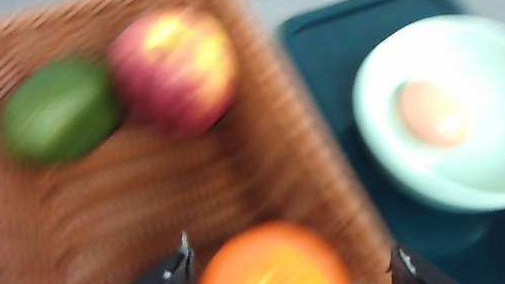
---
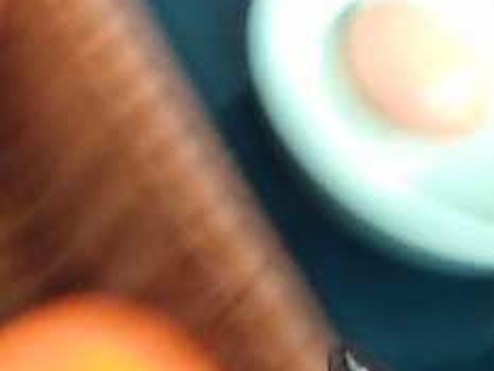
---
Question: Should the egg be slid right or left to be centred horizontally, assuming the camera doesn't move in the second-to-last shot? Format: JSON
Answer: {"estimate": "left"}

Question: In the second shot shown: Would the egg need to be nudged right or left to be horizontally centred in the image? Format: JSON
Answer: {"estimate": "left"}

